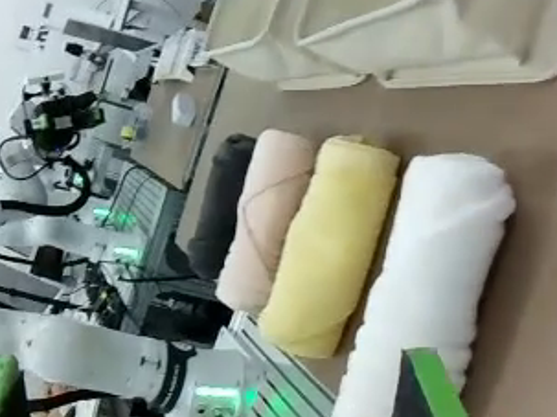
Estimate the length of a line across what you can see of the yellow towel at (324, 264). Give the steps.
Actual size ≈ 20.7 cm
Edge pixels: (295, 353), (364, 145)
Apparent size = √((364 - 295)² + (353 - 145)²) = 219 px
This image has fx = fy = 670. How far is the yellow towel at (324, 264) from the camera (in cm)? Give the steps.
Distance = focal length · actual size / apparent size = 670 · 20.7 / 219 = 63.3 cm
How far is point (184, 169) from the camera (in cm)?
210.4
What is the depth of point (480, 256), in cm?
43.9
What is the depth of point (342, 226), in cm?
61.3
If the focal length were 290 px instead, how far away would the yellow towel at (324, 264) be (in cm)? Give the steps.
Distance = focal length · actual size / apparent size = 290 · 20.7 / 219 = 27.4 cm
